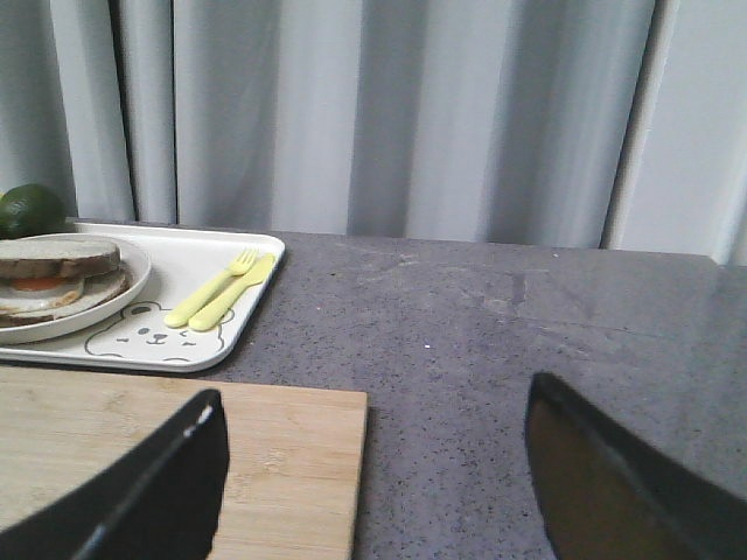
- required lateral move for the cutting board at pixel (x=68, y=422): left
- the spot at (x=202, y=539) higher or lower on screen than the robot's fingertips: lower
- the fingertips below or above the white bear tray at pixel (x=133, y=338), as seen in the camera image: below
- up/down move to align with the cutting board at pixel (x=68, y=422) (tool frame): 15.9 centimeters down
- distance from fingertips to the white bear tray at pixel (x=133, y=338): 43.8 centimeters
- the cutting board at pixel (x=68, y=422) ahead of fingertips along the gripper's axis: 22.1 centimeters
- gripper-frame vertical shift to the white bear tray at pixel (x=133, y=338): 16.3 centimeters down
